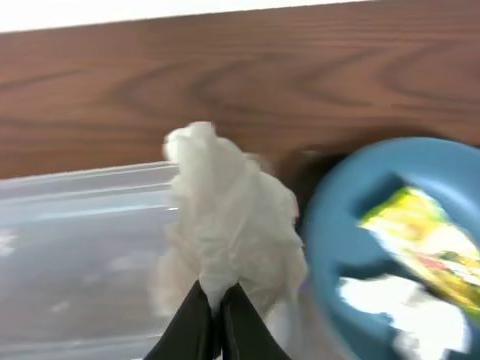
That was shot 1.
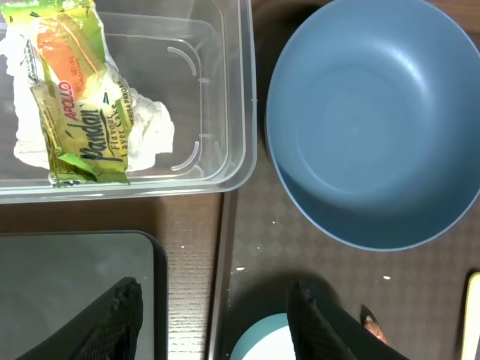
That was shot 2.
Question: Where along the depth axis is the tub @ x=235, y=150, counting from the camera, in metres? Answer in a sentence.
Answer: I'd estimate 0.182 m.

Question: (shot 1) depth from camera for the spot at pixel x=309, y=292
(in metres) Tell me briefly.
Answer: Around 0.297 m.

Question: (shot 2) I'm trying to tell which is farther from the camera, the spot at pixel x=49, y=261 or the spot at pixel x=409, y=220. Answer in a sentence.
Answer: I'd go with the spot at pixel x=409, y=220.

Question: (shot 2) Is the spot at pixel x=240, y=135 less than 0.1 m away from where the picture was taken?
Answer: No.

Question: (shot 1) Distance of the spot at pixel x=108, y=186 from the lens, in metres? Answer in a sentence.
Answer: It's roughly 0.319 m from the lens.

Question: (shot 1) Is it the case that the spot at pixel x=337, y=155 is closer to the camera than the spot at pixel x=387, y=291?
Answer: No.

